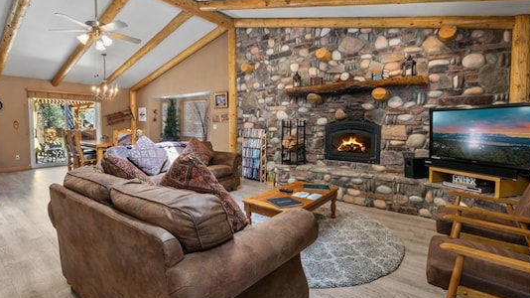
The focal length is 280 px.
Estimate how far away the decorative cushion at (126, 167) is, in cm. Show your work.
Edges: (100, 165), (152, 181)
Physical size ≈ 38.0 cm
Apparent size = √((152 − 100)² + (181 − 165)²) = 54 px
Depth = focal length × physical size ÷ apparent size = 280 × 38.0 ÷ 54 = 197.0 cm
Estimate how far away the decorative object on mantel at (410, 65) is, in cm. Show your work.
Edges: (409, 54), (409, 75)
Physical size ≈ 32.1 cm
Apparent size = 75 − 54 = 21 px
Depth = focal length × physical size ÷ apparent size = 280 × 32.1 ÷ 21 = 428.0 cm
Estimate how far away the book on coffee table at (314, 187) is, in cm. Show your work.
Edges: (303, 185), (329, 187)
Physical size ≈ 33.1 cm
Apparent size = √((329 − 303)² + (187 − 185)²) = 26 px
Depth = focal length × physical size ÷ apparent size = 280 × 33.1 ÷ 26 = 356.5 cm
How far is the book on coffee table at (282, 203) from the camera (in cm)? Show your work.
Edges: (266, 199), (301, 203)
Physical size ≈ 35.4 cm
Apparent size = √((301 − 266)² + (203 − 199)²) = 35 px
Depth = focal length × physical size ÷ apparent size = 280 × 35.4 ÷ 35 = 283.2 cm
